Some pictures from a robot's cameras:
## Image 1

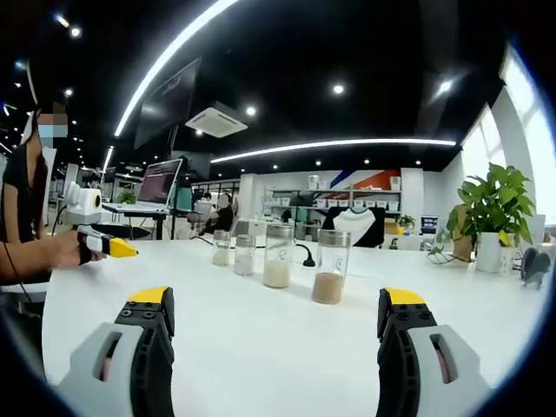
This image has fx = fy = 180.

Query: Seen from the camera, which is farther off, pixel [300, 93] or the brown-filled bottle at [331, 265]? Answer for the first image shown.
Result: pixel [300, 93]
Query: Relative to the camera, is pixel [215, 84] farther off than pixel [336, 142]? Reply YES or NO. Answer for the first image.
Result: NO
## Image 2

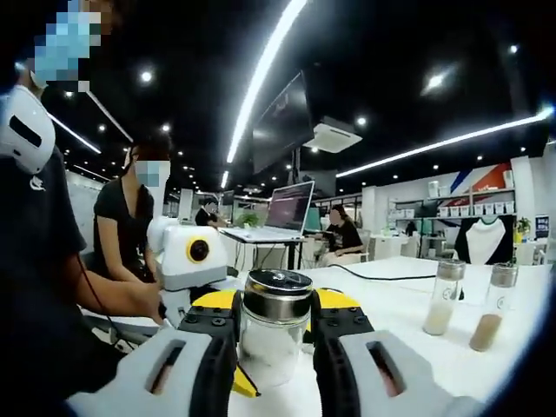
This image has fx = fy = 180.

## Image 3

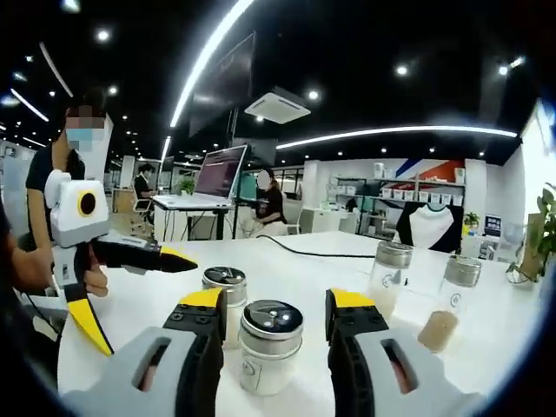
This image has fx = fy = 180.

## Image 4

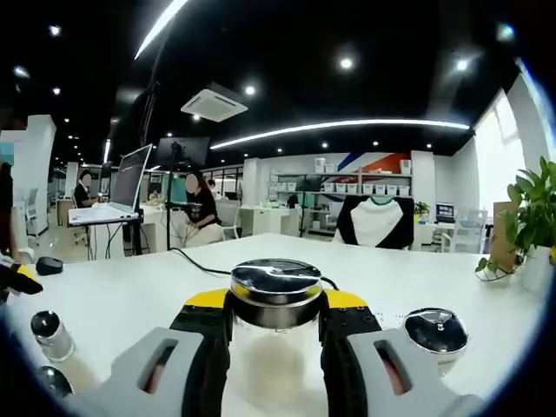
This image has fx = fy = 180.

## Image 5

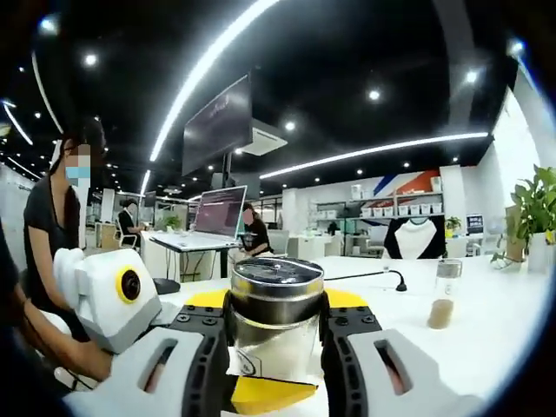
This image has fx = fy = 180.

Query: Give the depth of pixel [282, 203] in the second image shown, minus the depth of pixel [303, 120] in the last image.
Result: -2.25 m
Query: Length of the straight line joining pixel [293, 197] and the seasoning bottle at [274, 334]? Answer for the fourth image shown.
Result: 5.43 m
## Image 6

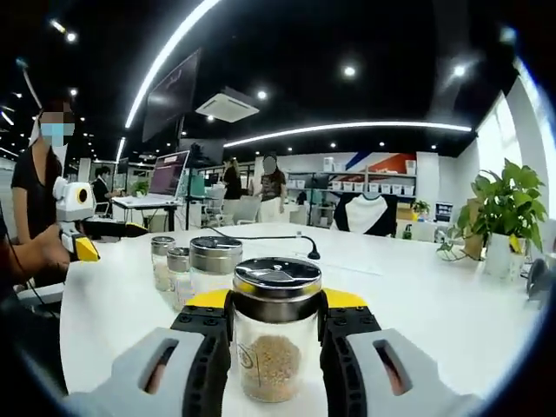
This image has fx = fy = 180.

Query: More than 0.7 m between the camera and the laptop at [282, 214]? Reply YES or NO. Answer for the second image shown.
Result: YES
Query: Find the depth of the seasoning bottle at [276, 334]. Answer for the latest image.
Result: 0.09 m
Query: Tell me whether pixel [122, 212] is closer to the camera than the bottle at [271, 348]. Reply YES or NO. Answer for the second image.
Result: NO
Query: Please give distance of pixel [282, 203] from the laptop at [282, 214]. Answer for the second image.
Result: 0.06 m
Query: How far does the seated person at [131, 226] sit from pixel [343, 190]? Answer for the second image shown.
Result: 5.96 m
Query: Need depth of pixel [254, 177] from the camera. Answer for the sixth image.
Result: 5.93 m
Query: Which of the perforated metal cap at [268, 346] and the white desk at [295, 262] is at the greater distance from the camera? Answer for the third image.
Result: the white desk
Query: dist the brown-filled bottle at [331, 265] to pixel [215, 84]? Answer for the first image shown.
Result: 3.24 m
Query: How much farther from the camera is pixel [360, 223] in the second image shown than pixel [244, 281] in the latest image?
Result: 5.25 m
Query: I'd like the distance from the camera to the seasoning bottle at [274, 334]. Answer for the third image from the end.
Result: 0.09 m
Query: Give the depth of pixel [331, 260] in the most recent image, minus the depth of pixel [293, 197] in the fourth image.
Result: -4.97 m
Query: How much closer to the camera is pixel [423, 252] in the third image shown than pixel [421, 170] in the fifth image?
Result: 3.21 m
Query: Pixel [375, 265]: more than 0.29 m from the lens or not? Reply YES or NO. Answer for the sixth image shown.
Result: YES
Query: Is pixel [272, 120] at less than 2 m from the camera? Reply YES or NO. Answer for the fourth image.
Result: NO
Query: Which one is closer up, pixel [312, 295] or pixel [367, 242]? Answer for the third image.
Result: pixel [312, 295]
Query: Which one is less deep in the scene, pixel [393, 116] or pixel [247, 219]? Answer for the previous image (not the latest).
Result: pixel [247, 219]
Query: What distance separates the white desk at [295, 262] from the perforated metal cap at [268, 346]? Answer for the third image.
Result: 0.41 m
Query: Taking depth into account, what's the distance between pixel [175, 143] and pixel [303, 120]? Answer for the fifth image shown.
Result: 3.01 m
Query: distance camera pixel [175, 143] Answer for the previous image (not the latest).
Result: 3.78 m
